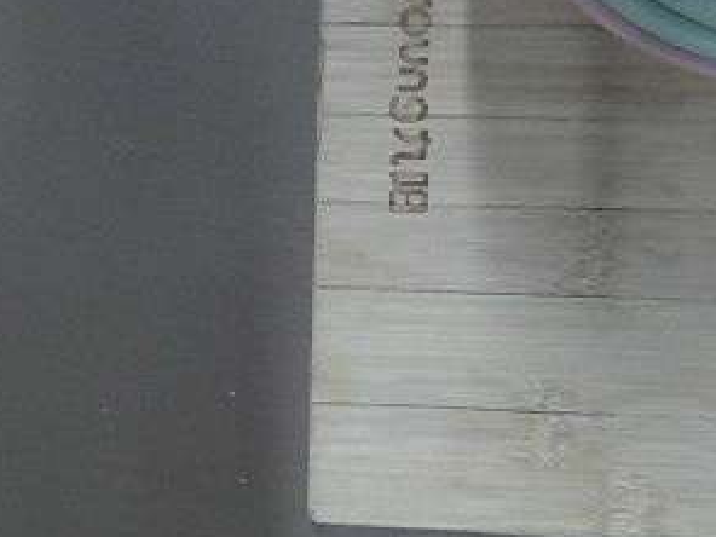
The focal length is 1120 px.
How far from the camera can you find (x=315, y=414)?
0.296 metres

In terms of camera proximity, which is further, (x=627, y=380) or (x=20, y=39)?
(x=20, y=39)

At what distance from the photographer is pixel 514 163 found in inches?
11.39

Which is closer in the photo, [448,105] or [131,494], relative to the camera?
[448,105]

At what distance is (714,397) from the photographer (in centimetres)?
29.0

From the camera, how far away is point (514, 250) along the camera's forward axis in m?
0.290

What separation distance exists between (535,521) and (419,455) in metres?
0.035

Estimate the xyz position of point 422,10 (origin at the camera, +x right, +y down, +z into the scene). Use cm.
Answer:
(1.6, -6.4, 28.9)

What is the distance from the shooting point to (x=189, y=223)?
310 mm

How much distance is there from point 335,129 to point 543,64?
54 millimetres

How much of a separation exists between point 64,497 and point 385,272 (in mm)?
115

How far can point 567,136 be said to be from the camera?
28.8 cm

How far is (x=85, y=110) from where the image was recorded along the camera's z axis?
310 mm

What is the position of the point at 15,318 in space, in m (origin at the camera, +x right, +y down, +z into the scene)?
(-0.097, 0.014, 0.314)

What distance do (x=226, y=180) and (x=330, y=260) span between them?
0.040 m

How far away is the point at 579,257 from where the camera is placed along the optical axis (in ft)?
0.950

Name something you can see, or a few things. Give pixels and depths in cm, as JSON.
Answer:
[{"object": "wooden board", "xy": [680, 327], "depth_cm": 28.9}]
